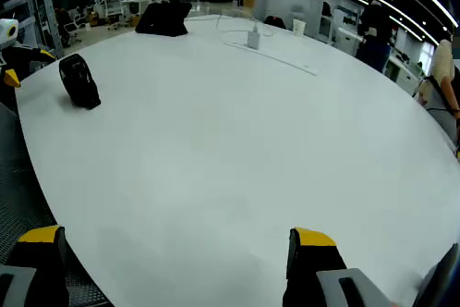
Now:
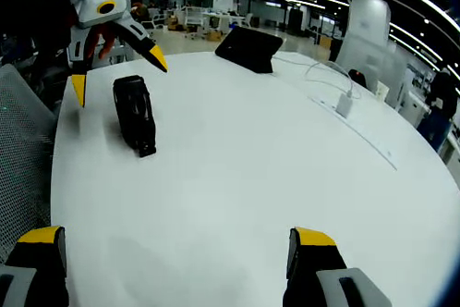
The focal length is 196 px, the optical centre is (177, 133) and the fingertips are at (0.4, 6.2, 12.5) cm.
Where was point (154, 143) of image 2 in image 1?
[98, 97]
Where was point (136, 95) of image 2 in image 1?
[78, 64]
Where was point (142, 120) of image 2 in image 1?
[85, 83]
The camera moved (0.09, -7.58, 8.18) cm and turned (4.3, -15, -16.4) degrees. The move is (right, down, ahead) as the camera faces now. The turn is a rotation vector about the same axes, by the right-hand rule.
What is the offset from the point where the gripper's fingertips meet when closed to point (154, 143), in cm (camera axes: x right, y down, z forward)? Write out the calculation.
Match in image 1: (98, 97)
Lens distortion: too large to triangulate
Estimated depth ≈ 26.4 cm
Right of the camera = (x - centre x) * depth / focal length = (154 - 177) * 26.4 / 196 = -3.1 cm
Down from the camera = (y - centre y) * depth / focal length = (143 - 133) * 26.4 / 196 = 1.3 cm
From the fingertips = (right, down, depth) - fingertips = (-3.1, 1.3, 26.4) - (0.4, 6.2, 12.5) = (-3.5, -4.9, 13.9) cm
Between the fingers? no
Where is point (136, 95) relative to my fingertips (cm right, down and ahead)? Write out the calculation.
Match in image 1: (78, 64)
Lens distortion: too large to triangulate
Estimated depth ≈ 25.0 cm
Right of the camera ≈ -5.4 cm
Down from the camera ≈ -4.9 cm
From the fingertips = (right, down, depth) - fingertips = (-5.4, -4.9, 25.0) - (0.4, 6.2, 12.5) = (-5.8, -11.1, 12.5) cm
Between the fingers? no
